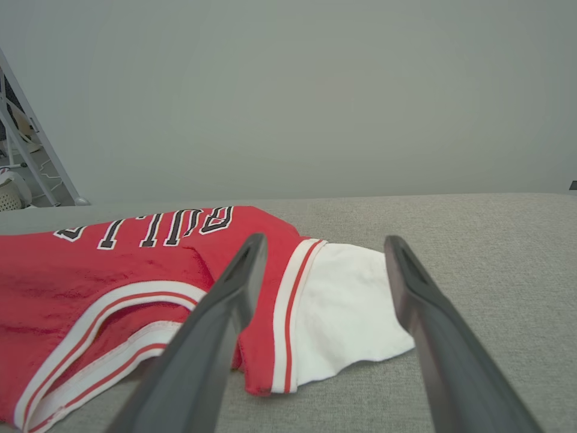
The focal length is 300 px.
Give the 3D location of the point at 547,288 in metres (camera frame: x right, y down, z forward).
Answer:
(0.210, 0.059, 0.219)

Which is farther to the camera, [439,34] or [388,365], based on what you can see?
[439,34]

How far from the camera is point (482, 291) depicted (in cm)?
22.4

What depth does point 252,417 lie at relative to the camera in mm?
175

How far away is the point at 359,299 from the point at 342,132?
37.1 centimetres

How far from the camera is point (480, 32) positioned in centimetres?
39.6

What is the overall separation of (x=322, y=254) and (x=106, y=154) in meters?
0.627

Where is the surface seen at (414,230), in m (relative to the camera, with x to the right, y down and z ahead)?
(0.133, 0.015, 0.302)

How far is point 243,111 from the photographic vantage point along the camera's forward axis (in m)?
0.550

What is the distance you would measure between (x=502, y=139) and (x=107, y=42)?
0.712 meters

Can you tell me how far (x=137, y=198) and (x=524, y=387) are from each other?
0.773 metres

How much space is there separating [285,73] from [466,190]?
1.286ft

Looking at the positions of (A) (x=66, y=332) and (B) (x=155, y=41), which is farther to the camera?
(B) (x=155, y=41)

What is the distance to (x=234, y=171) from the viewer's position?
24.67 inches

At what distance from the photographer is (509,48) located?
397 mm

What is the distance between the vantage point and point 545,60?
0.393 m

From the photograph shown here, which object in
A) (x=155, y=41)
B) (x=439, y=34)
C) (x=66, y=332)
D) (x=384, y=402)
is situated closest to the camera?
(x=384, y=402)

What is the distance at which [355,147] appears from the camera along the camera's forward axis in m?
0.534

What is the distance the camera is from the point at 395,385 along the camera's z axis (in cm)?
17.6

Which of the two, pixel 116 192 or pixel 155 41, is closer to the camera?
pixel 155 41

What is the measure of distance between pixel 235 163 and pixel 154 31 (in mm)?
260

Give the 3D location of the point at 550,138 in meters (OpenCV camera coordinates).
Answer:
(0.437, -0.131, 0.447)

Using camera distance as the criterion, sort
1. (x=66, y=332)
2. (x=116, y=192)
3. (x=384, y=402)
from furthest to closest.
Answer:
(x=116, y=192), (x=66, y=332), (x=384, y=402)
